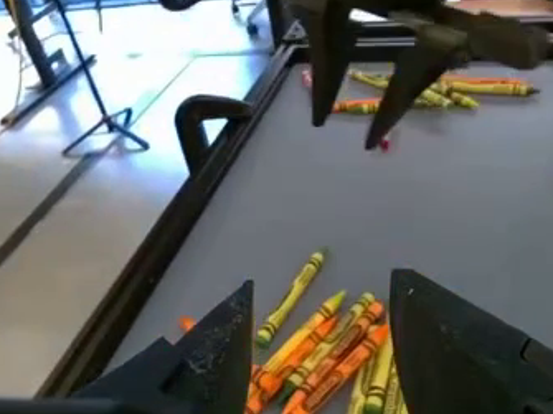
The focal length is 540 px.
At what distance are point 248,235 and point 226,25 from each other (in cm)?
297.4

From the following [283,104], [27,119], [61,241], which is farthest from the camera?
[27,119]

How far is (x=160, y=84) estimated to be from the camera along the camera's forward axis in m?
2.664

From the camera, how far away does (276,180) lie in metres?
0.455

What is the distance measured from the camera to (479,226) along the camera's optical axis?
37.8 cm

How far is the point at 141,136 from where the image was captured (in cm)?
228.5

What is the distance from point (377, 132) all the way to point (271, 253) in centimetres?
11.6

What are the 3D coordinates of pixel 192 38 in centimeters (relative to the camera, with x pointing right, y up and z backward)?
(-49.0, 97.5, -307.4)

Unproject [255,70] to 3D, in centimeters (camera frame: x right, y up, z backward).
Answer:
(-10.9, 67.7, -263.7)

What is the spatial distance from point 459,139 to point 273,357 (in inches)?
10.32

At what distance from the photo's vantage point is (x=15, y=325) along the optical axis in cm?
152.2

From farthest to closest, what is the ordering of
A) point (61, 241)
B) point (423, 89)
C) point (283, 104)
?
point (61, 241)
point (283, 104)
point (423, 89)

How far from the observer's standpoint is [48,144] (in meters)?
2.351

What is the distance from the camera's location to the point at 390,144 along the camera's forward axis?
1.544 ft

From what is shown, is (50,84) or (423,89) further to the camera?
(50,84)

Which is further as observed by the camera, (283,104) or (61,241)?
(61,241)

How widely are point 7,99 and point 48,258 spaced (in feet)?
4.790

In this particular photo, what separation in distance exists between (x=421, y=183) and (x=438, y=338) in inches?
14.06

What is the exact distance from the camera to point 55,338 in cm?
145.9

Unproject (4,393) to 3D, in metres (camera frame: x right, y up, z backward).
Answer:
(-0.698, -0.478, -1.340)

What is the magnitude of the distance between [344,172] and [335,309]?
0.484 ft

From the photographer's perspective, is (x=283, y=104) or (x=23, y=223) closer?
(x=283, y=104)

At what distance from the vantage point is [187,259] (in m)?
0.397
